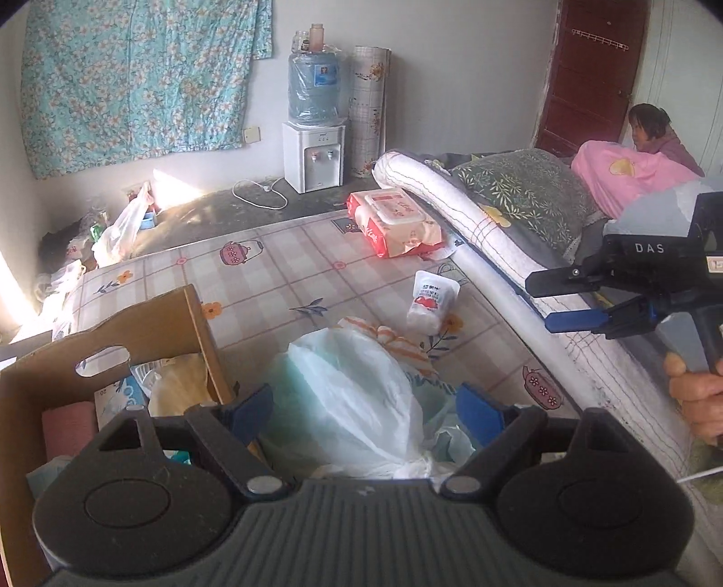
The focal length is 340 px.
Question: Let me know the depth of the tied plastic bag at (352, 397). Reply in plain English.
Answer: The camera is separated from the tied plastic bag at (352, 397) by 24.9 centimeters.

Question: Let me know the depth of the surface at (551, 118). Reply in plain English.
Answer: The camera is separated from the surface at (551, 118) by 224.0 centimeters.

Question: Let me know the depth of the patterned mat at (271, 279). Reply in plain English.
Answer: The camera is separated from the patterned mat at (271, 279) by 50.3 centimeters.

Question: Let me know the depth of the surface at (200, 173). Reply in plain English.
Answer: The camera is separated from the surface at (200, 173) by 154.9 centimeters.

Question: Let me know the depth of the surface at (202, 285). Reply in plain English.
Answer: The camera is separated from the surface at (202, 285) by 48.6 centimeters.

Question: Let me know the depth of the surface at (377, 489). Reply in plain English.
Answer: The camera is separated from the surface at (377, 489) by 5.9 centimeters.

